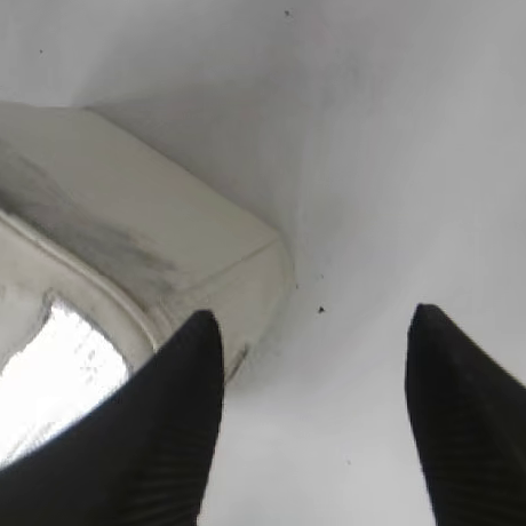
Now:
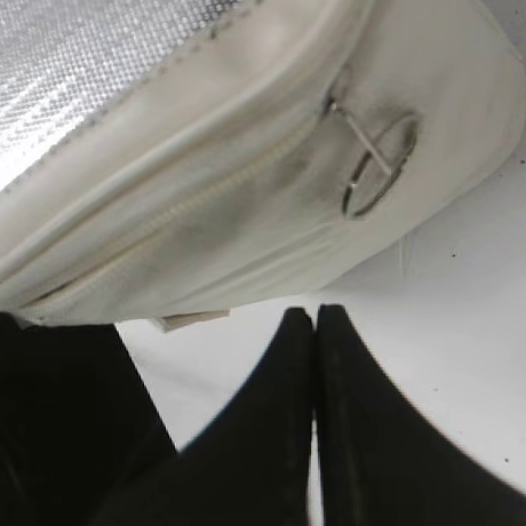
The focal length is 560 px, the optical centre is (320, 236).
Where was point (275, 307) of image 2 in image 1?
hidden
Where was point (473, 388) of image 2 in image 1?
[316, 426]
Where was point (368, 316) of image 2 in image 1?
[242, 402]
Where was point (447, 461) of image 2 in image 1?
on the gripper
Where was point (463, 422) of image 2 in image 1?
[318, 448]
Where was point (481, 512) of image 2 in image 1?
on the gripper
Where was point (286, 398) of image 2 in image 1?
on the gripper
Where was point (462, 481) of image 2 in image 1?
on the gripper
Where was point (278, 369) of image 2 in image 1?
on the gripper
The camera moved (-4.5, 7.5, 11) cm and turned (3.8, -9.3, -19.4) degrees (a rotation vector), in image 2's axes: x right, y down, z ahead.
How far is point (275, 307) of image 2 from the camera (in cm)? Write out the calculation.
Same point in image 1: hidden, so can't triangulate
Estimated depth ≈ 23.6 cm
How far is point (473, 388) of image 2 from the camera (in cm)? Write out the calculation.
Same point in image 1: (316, 426)
Lens distortion: small
Corrected for the turn = (316, 426) rotated by (-3.8, 9.3, 19.4) degrees = (335, 471)
Parallax in x = 335 − 473 = -138 px
Pixels from centre = 335 − 320 = 15 px
Depth = (focal length × move right − pixels from centre × move ahead) ÷ parallax = (560 × (-4.5) − 15 × 11) ÷ (-138) = (-2520 − 165) ÷ (-138) = -2685 ÷ (-138) = 19.5 cm
